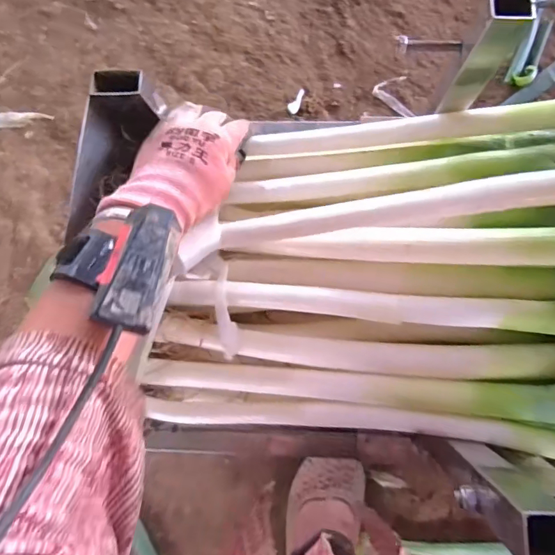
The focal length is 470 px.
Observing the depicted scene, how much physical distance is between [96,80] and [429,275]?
0.988ft

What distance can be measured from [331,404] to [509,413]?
12.8 centimetres

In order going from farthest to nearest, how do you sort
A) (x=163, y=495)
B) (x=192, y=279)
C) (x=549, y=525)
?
1. (x=163, y=495)
2. (x=192, y=279)
3. (x=549, y=525)

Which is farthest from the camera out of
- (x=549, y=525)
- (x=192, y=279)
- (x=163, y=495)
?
(x=163, y=495)

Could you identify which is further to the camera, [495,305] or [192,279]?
[192,279]

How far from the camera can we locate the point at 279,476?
2.121 feet

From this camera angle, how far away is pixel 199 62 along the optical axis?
0.710 metres

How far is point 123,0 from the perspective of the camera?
0.723 meters

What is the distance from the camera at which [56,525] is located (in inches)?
10.10

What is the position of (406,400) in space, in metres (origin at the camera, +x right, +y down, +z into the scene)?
(0.096, 0.087, 0.363)

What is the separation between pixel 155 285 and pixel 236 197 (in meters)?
0.156

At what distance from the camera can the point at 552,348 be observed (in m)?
0.327

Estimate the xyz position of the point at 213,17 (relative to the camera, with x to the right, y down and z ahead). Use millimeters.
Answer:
(-106, -431, 711)

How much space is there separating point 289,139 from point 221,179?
3.40 inches

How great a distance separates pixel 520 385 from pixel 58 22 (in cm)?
82.2

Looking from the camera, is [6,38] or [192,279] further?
[6,38]

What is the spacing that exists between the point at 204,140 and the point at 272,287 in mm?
127

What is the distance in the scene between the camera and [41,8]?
0.726 metres

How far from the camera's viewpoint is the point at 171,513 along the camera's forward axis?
26.46 inches

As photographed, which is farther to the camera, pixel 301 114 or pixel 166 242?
pixel 301 114

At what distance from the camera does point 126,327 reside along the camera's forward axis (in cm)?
26.1

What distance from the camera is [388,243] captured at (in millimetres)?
342

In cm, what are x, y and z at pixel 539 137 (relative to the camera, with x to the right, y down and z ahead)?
(21.1, -11.4, 35.3)
